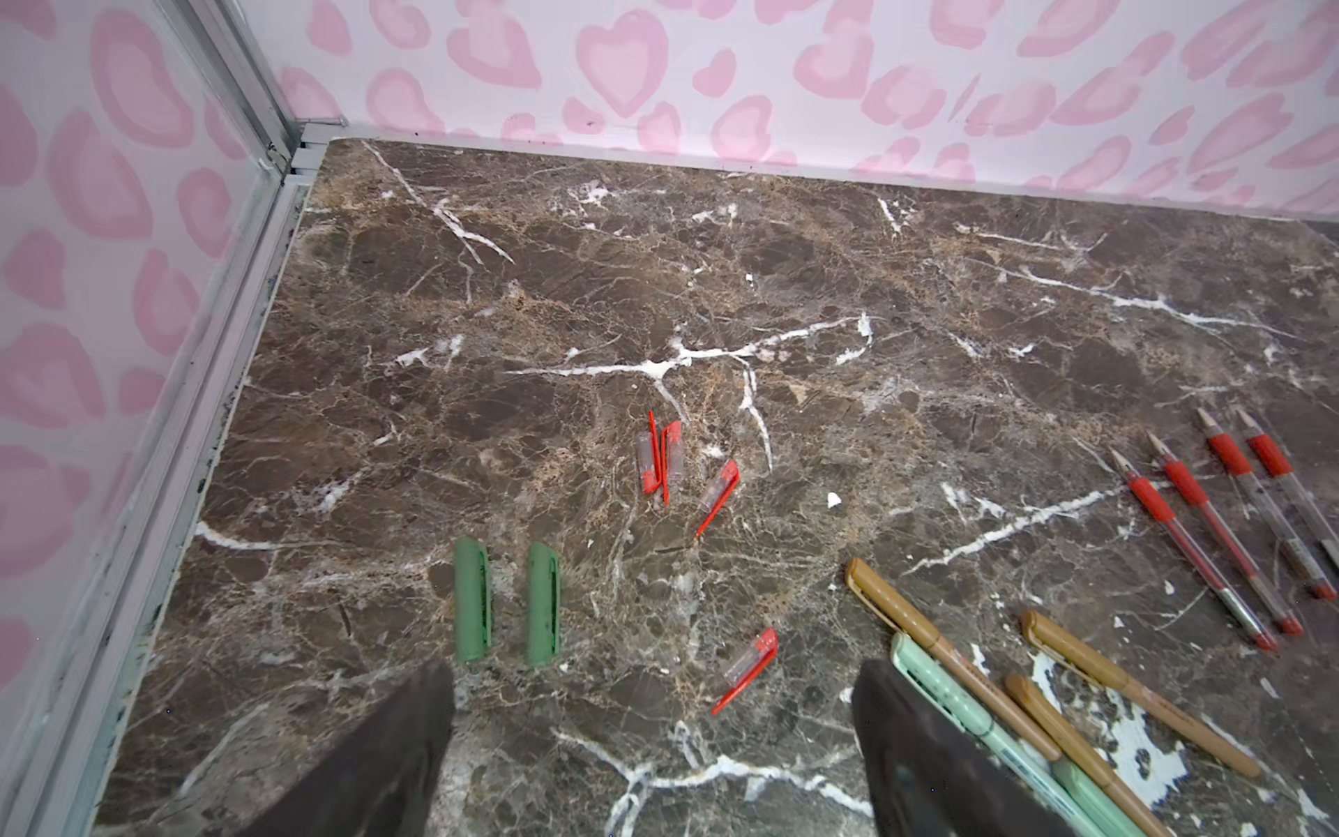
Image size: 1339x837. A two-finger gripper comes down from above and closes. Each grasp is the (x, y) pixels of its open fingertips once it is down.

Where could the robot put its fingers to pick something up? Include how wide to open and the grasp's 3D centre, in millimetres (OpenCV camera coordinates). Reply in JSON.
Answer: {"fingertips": [[437, 605], [513, 591]], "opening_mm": 39, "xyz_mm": [-96, 91, 252]}

